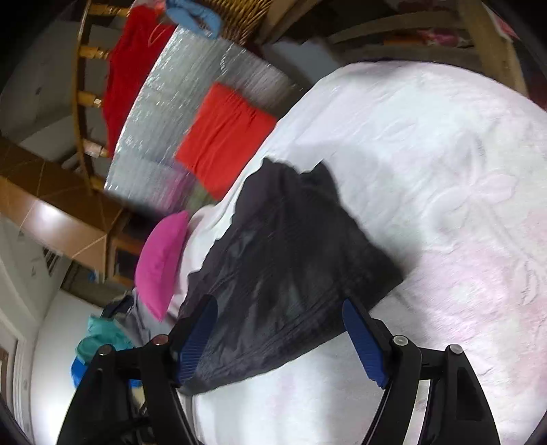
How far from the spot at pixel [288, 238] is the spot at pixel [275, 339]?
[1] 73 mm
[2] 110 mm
2

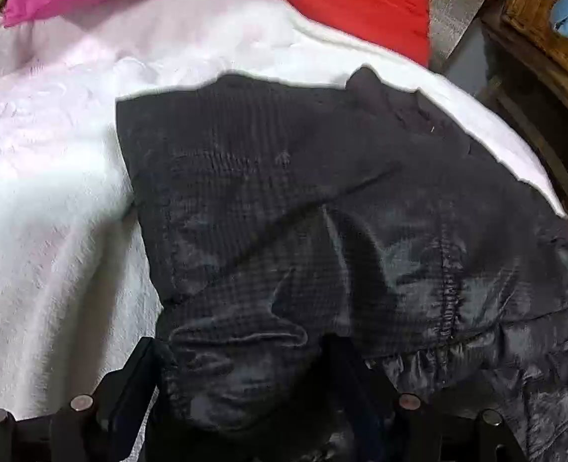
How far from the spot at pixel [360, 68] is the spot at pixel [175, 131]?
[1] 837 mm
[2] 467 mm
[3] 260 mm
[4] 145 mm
3

